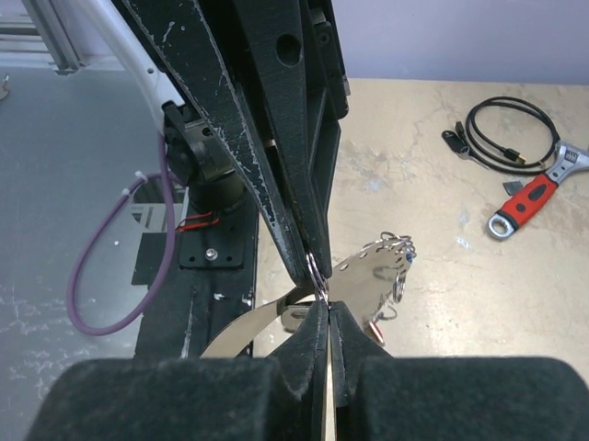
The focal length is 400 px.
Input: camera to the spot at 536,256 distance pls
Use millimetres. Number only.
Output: 458
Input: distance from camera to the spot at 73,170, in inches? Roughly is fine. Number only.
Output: 21
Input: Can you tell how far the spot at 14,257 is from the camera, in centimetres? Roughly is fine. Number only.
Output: 46
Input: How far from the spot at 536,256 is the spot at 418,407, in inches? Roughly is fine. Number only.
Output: 20
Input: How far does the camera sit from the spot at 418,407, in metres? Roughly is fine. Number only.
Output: 0.03
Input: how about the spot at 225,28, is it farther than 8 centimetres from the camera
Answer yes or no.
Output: Yes.
